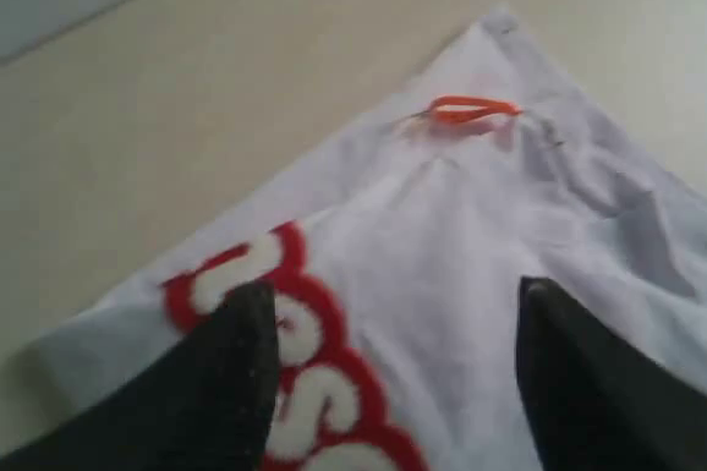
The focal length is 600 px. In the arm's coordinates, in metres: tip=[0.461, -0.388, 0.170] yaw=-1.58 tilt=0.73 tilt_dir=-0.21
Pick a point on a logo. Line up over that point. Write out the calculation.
Logo: at (322, 367)
Spot straight below the gripper: (323, 360)
Gap right in the image ≈ -0.001 m
Gap up in the image ≈ -0.003 m
Image right, in the arm's axes = (cos(yaw), sin(yaw)) = (cos(-1.58), sin(-1.58)) = (-0.009, -1.000)
Image up, in the arm's axes = (-sin(yaw), cos(yaw)) = (1.000, -0.009)
Move = gap right · image right + gap up · image up = -0.001 · (-0.009, -1.000) + (-0.003) · (1.000, -0.009) = (-0.003, 0.001) m
New position = tip + move = (0.461, -0.388) + (-0.003, 0.001) = (0.458, -0.387) m
Distance to move = √((-0.003)² + 0.001²) = 0.003 m
Lined up before moving (within 0.02 m)? 0.003 < 0.02, so yes
